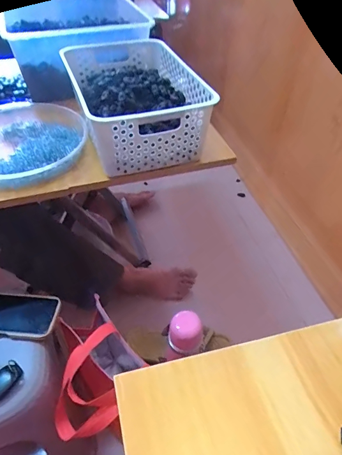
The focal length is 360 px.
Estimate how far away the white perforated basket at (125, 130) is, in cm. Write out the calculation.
Edges: (75, 97), (219, 97)
Actual span ≈ 26.1 cm
Span in pixels = 219 − 75 = 144 px
Depth = focal length × actual span ÷ span in pixels = 360 × 26.1 ÷ 144 = 65.2 cm
